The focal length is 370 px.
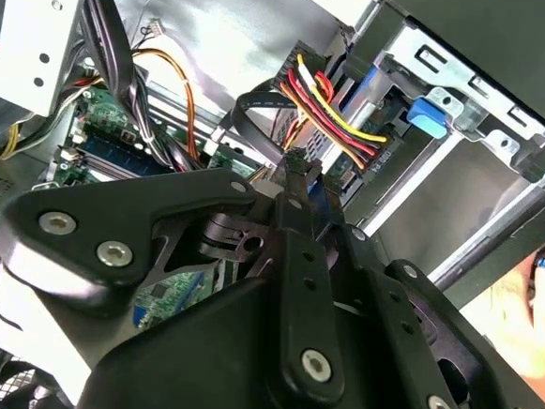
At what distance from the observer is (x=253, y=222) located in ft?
0.364

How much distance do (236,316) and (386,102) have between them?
0.128m

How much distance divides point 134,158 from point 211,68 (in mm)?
96

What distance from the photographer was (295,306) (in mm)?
73

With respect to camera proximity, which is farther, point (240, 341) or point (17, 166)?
point (17, 166)

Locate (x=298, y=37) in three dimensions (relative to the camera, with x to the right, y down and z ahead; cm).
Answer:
(2.0, -12.7, 28.2)

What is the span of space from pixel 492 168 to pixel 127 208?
0.660 feet

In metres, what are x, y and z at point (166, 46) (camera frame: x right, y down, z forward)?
(-0.081, -0.121, 0.287)

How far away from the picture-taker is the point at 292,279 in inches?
3.16

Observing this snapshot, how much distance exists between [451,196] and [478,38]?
0.125m

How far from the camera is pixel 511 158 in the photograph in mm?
164

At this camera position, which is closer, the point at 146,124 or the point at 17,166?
the point at 146,124

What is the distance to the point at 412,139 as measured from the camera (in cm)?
16.6

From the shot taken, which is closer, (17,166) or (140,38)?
(140,38)

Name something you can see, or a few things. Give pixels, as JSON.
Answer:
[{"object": "flat black disk wire", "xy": [249, 128]}]

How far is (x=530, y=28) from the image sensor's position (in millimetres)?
124

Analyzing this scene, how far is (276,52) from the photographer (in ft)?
0.947

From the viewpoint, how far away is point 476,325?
18.38 inches
